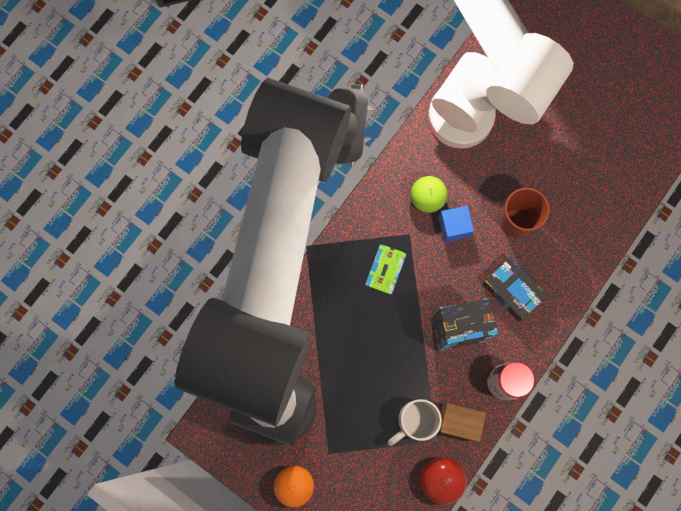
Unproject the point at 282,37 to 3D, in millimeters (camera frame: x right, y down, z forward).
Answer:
(-164, -619, 2381)

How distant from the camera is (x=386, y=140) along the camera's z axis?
2.319 meters

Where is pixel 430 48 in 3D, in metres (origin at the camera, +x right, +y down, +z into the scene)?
(0.254, -0.584, 2.370)

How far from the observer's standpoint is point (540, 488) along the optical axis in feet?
7.012

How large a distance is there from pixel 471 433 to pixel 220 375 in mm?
731

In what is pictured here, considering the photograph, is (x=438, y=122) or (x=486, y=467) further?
(x=486, y=467)

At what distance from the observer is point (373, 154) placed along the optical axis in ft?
7.584

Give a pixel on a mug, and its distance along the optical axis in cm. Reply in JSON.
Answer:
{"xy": [418, 421], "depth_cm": 156.8}

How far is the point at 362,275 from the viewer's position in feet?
5.336

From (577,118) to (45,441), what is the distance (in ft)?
5.030

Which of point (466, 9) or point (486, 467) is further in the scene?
point (486, 467)

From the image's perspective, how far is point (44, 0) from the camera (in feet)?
7.904

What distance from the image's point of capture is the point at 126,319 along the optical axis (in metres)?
2.230

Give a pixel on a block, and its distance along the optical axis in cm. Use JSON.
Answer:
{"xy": [462, 421], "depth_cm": 150.3}

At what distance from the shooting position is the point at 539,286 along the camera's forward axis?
1.578m

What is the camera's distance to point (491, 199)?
1653 millimetres

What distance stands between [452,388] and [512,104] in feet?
1.795

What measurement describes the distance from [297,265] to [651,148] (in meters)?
0.971

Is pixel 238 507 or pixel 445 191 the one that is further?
pixel 238 507
